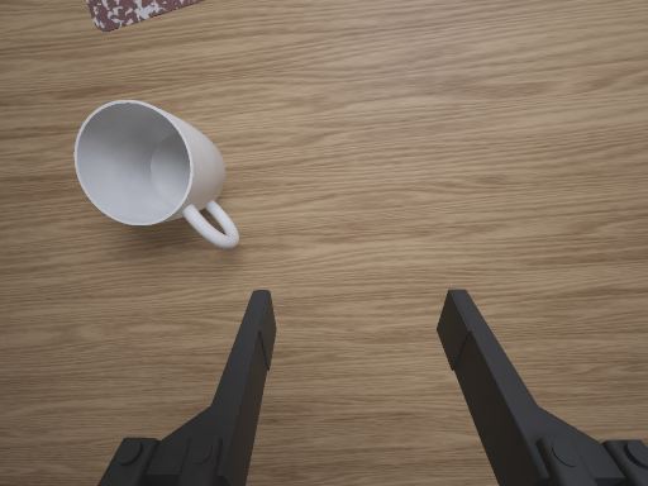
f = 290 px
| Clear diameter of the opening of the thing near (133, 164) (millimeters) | 75mm |
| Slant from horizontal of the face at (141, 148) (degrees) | 82 degrees |
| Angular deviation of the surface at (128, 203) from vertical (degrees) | 3 degrees |
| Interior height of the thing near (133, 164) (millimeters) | 68mm |
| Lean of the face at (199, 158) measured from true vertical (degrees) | 1 degree |
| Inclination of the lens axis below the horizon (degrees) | 79 degrees |
